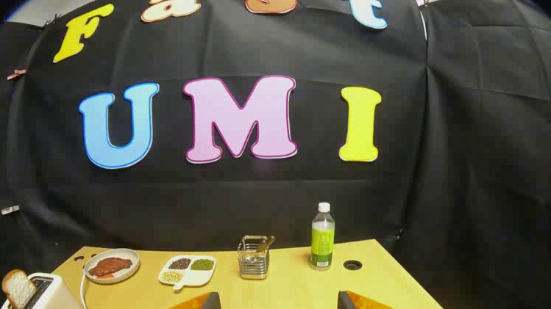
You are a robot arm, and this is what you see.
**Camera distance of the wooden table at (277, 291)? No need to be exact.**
0.50 metres.

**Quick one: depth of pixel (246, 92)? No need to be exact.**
0.75 metres.

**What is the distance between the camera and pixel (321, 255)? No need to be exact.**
0.57 metres.

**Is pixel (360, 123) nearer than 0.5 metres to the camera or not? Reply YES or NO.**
NO.

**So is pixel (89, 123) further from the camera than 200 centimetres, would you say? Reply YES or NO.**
NO.

